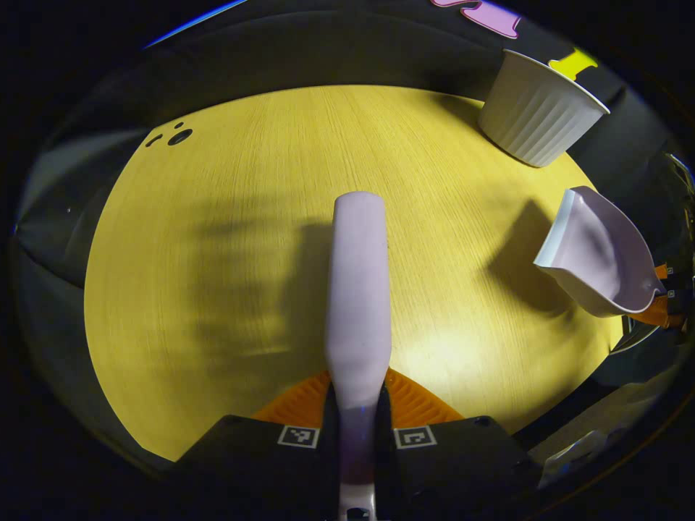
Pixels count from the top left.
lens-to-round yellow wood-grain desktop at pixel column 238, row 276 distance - 7.2 inches
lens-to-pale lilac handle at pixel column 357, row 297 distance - 4.4 inches
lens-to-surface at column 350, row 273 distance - 4.6 inches
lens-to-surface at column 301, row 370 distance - 6.2 inches
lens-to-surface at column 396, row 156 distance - 9.0 inches
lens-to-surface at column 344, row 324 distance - 4.2 inches
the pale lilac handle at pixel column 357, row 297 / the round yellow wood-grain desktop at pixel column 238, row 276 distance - 4.8 inches
